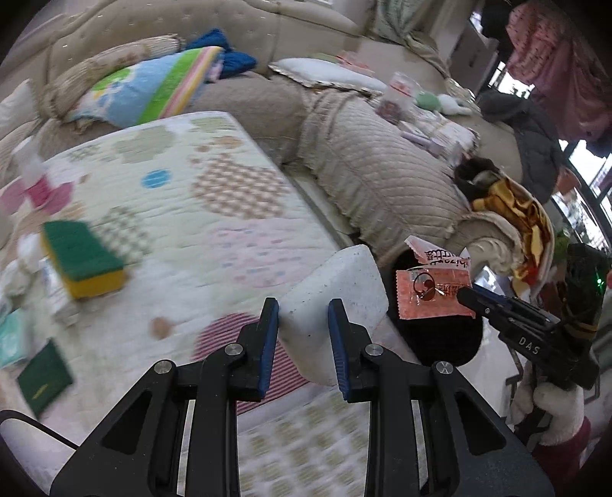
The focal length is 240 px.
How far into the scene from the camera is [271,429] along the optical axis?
0.146 metres

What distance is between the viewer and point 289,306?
0.121 metres

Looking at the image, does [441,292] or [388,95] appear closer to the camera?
[441,292]

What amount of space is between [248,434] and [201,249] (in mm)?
181

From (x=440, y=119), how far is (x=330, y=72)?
2.192 ft

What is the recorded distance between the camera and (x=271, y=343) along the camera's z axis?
0.090 meters

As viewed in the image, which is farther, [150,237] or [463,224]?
[463,224]

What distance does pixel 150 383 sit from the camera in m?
0.055

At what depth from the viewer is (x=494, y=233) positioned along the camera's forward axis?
1.668 ft

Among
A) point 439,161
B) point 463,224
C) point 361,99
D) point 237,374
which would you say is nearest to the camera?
point 237,374

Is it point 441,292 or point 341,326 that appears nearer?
point 341,326

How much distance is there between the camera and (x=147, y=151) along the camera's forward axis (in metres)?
0.294

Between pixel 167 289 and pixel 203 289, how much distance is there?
0.036 metres

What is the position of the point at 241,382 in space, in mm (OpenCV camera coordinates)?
(-20, 43, 65)

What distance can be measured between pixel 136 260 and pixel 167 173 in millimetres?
143

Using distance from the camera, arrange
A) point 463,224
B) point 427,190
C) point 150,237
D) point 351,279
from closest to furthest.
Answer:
point 351,279
point 150,237
point 463,224
point 427,190

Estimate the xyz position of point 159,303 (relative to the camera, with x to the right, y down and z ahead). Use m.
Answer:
(-0.130, 0.048, 0.182)

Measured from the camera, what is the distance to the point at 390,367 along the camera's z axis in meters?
0.067

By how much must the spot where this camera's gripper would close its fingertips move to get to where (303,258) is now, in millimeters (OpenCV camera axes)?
(1, -26, 125)

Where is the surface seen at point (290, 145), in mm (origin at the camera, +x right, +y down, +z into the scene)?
(-60, -517, 1090)

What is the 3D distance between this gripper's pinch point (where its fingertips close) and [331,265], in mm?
35

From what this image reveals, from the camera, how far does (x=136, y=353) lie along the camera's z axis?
14.9 cm

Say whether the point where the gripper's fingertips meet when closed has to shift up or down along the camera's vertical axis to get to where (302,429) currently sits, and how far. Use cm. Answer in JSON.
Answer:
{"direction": "down", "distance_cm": 11.1}

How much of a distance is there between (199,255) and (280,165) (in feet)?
3.367

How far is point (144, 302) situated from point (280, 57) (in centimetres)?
170.4

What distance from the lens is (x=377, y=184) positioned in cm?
80.4

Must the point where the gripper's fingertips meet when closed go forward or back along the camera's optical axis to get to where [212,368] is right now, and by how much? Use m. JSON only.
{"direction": "back", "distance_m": 0.064}
